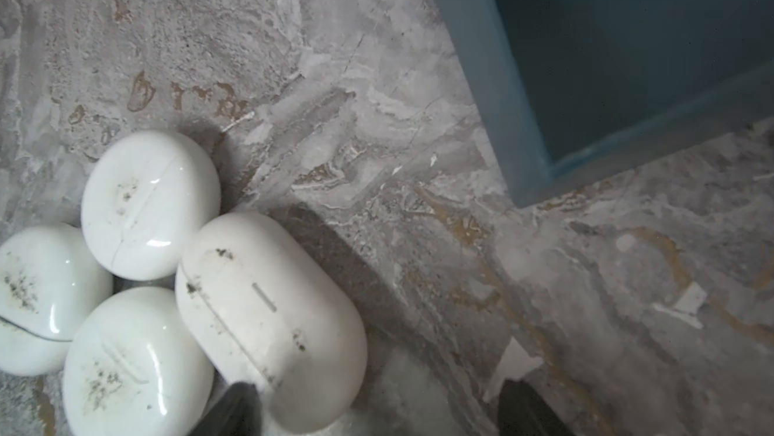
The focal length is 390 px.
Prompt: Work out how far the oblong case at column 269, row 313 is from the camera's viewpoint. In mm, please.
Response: 106 millimetres, roughly.

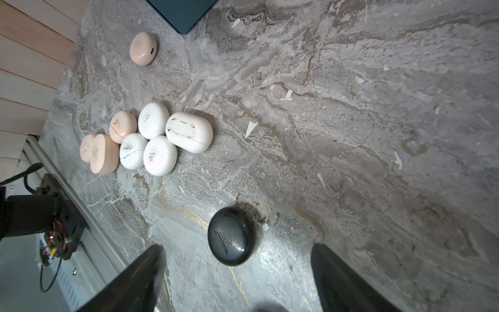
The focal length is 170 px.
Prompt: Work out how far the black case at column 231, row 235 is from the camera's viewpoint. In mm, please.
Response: 160 millimetres, roughly.

